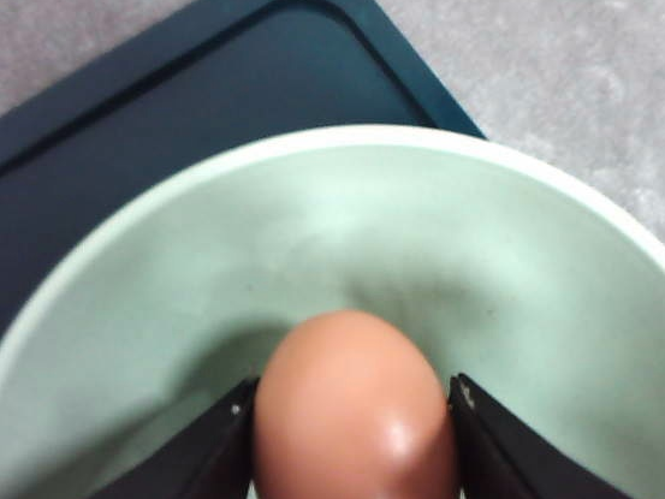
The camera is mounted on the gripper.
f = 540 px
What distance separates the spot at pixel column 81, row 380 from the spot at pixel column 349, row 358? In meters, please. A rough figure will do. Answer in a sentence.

The spot at pixel column 81, row 380 and the spot at pixel column 349, row 358 sit about 0.05 meters from each other.

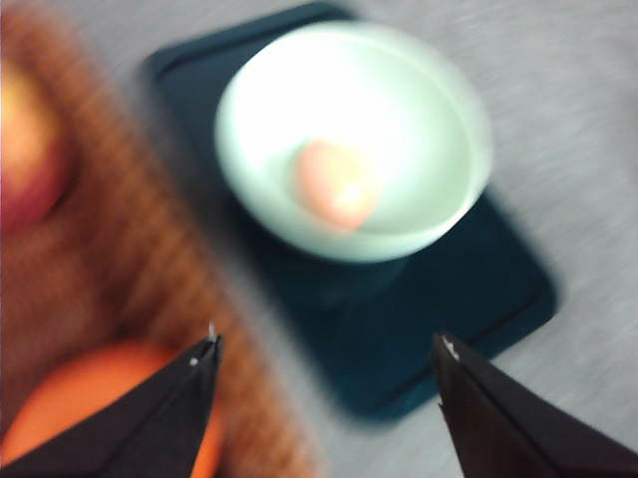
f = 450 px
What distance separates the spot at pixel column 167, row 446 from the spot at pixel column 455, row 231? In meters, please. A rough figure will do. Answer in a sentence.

The spot at pixel column 167, row 446 and the spot at pixel column 455, row 231 sit about 0.23 meters from each other.

